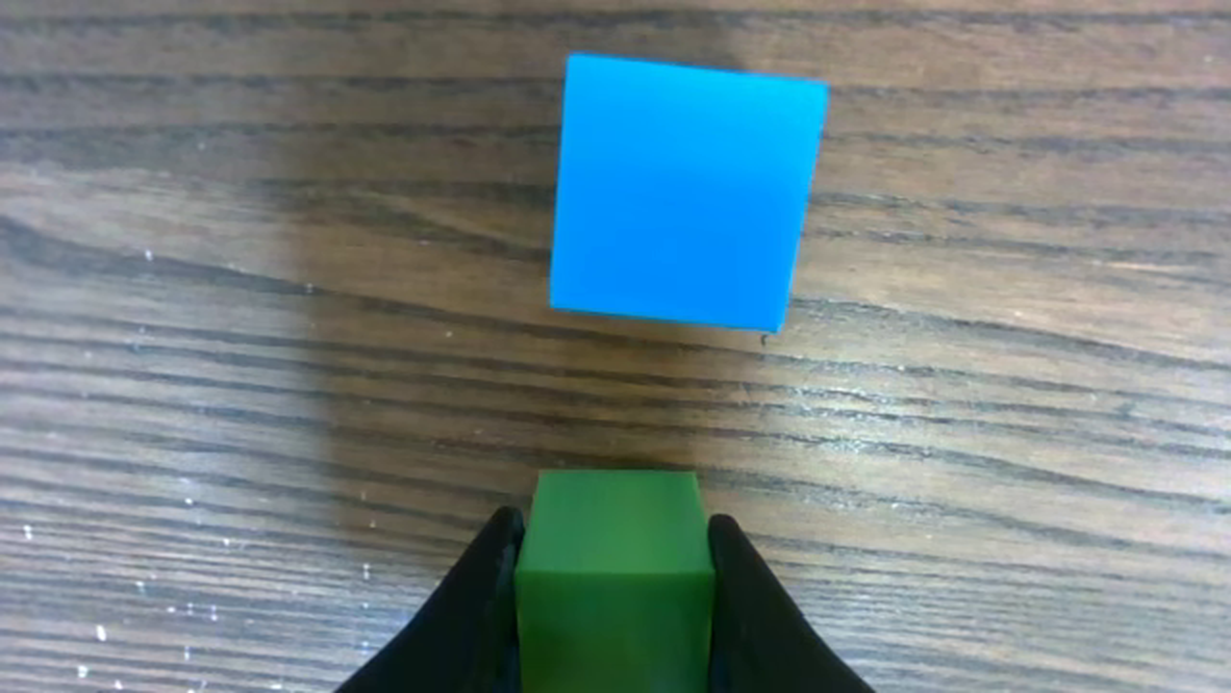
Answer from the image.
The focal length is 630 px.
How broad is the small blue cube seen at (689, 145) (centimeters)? 2.6 cm
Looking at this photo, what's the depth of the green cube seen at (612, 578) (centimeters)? 7.7 cm
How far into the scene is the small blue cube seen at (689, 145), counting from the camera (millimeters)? 66 mm
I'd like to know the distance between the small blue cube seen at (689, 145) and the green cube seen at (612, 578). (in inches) 2.0 in
